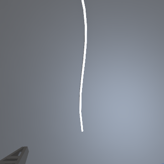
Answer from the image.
Prompt: What's the camera's distance to the point at (96,93)? A rough figure will do. Answer in a sentence.
Response: It's roughly 39 cm from the lens.

Prompt: How far is the point at (61,155) from me, looking through this camera? A rough figure will do. Tell me briefly.
Response: Roughly 46 cm from the viewpoint.

Prompt: Estimate the true distance between the point at (34,49) and the point at (96,93). A rough figure will do. Tell me briefly.
Response: ~14 cm

Prompt: For the log: distance between the point at (117,52) and the point at (61,155)? A rough figure will do. Tell me briefly.
Response: Somewhere around 27 cm.

Prompt: Judge whether the point at (114,46) lies more than 65 cm away from the camera. Yes or no?
Response: no

Prompt: How far is the point at (114,46) to the point at (143,101)? A rough figure will do. Tell me briefly.
Response: About 13 cm, straight-line.

Prompt: The point at (34,49) vs the point at (81,148): is the first one nearer the camera? Yes or no?
Response: yes

